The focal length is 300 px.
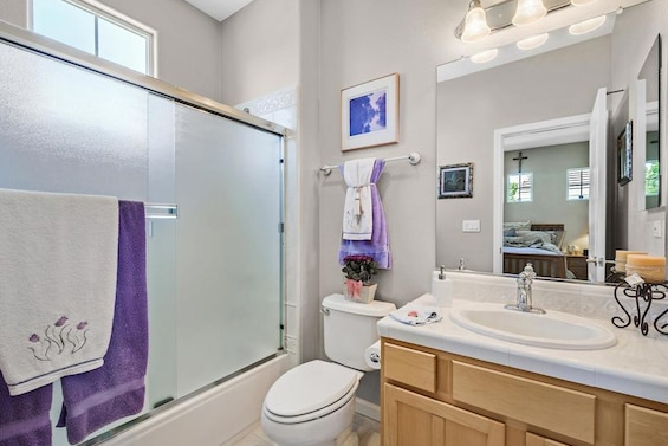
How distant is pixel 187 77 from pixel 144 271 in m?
1.68

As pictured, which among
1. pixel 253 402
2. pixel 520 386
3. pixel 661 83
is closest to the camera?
pixel 520 386

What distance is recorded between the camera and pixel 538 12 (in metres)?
1.25

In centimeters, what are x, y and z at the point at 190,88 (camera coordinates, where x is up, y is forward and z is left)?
(100, 228, 106)

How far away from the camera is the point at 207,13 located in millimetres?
2327

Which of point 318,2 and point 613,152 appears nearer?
point 613,152

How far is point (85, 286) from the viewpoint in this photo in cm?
104

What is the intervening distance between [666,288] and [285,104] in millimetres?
1966

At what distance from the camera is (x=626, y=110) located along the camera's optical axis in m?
1.13

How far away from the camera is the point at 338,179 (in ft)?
6.30

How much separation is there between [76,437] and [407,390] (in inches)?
44.7

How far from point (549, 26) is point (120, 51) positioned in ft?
7.94

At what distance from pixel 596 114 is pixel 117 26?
2665 millimetres

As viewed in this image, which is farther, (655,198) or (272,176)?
(272,176)

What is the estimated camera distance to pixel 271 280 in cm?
191

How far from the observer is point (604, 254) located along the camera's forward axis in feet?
3.79

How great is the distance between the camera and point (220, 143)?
1.66m

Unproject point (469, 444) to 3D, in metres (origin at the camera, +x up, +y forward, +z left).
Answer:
(-0.71, 0.93, -0.44)

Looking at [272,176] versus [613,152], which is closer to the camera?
[613,152]

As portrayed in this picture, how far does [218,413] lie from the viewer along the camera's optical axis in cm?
154

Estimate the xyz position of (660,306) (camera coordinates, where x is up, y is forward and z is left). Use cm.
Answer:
(-29, 99, -111)

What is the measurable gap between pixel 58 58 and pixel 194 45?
1411 millimetres

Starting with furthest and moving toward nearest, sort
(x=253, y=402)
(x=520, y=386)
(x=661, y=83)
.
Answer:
(x=253, y=402) > (x=661, y=83) > (x=520, y=386)
